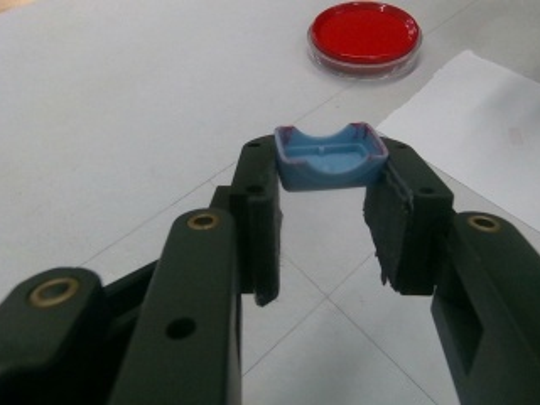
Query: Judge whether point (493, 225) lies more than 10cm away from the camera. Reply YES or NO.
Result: NO
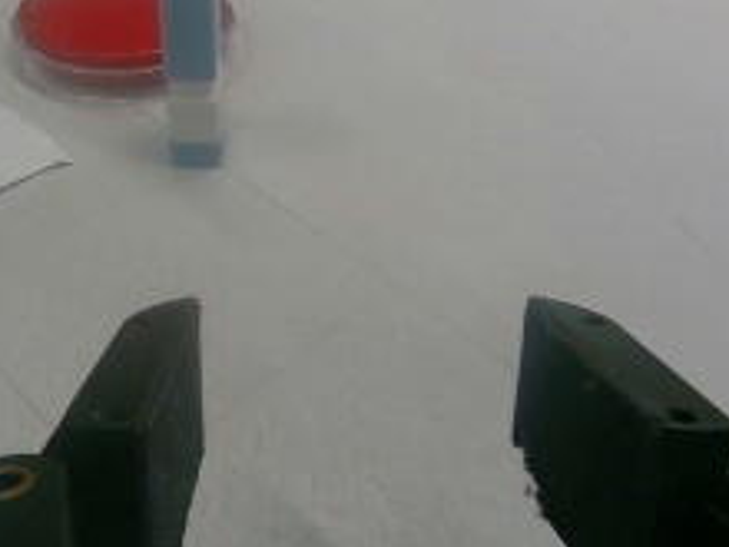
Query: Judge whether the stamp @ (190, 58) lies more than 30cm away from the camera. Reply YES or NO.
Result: NO
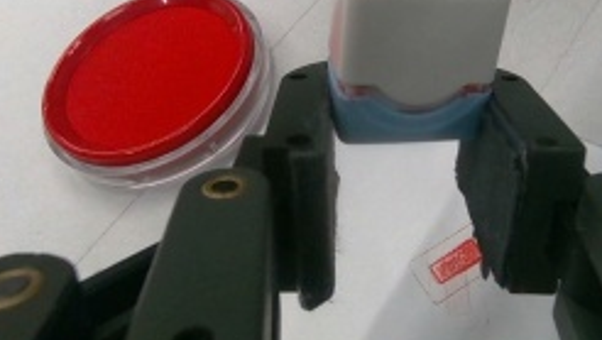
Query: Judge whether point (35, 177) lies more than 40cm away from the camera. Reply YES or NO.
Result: NO
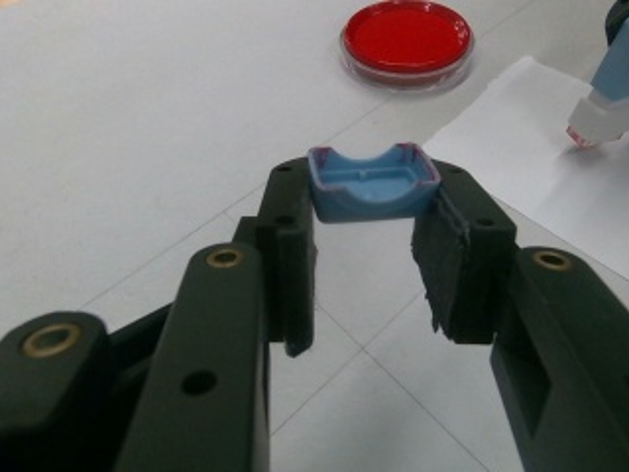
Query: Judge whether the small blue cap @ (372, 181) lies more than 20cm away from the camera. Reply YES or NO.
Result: NO
